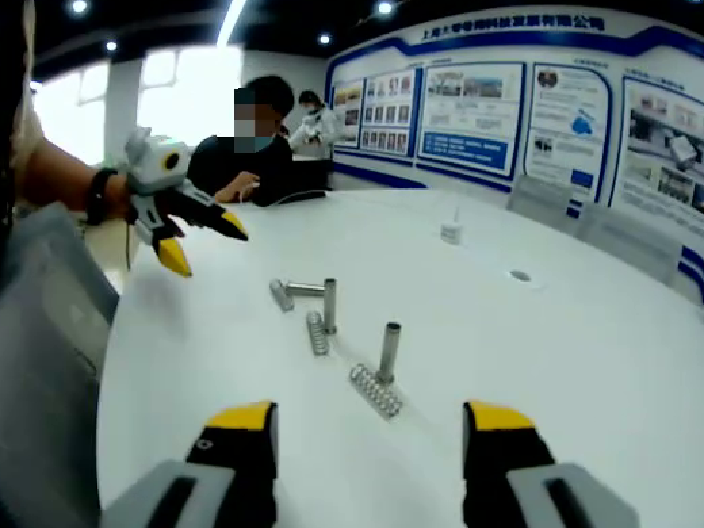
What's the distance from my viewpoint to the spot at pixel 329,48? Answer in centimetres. 407.1 centimetres
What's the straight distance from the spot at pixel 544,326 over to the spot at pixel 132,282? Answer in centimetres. 57.8 centimetres
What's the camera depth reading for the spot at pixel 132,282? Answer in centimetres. 33.1 centimetres
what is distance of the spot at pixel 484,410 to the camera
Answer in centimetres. 9.0 centimetres
